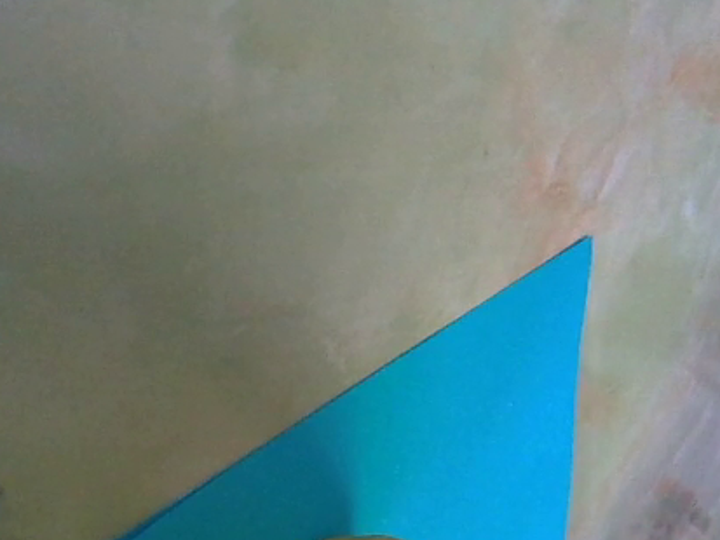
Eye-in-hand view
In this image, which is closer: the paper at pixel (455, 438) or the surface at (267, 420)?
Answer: That would be the surface at (267, 420).
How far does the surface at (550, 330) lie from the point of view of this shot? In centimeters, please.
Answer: Around 12.1 cm.
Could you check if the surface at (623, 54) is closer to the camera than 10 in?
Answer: yes
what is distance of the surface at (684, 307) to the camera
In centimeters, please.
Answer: Approximately 18.3 cm.
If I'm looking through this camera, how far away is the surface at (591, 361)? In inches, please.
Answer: That's 5.6 in.
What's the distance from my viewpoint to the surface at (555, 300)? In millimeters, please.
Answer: 119 mm.
